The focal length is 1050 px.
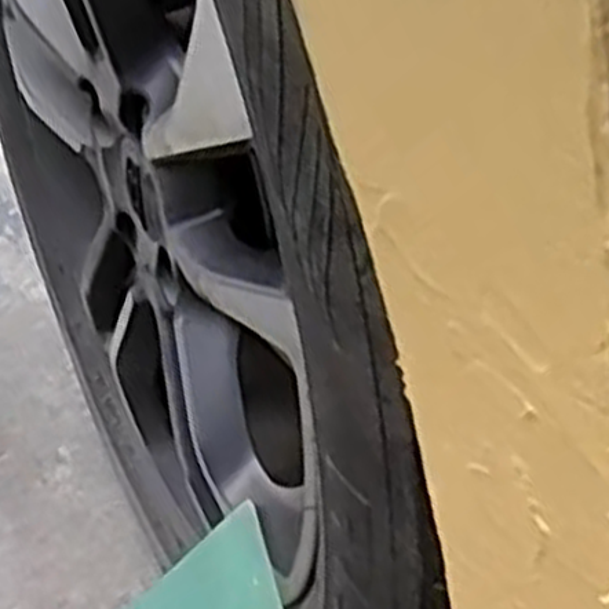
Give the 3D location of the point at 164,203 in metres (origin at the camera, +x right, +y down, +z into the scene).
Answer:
(-0.064, -0.045, 0.483)

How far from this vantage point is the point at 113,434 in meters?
0.719

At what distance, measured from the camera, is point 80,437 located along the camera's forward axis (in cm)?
80.0

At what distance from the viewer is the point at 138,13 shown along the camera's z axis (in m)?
0.450

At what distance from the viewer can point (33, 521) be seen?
0.754 metres

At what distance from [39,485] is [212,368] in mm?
335

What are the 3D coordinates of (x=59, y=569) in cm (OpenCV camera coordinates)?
(-17.7, 19.2, 73.4)

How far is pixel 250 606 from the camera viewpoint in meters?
0.457

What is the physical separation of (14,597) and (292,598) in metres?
0.347

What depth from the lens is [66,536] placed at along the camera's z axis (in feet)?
2.461

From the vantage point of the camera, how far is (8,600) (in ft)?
2.353

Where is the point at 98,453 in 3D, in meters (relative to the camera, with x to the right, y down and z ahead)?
(-0.158, 0.114, 0.791)

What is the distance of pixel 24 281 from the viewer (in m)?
0.863

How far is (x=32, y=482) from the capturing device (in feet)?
2.532
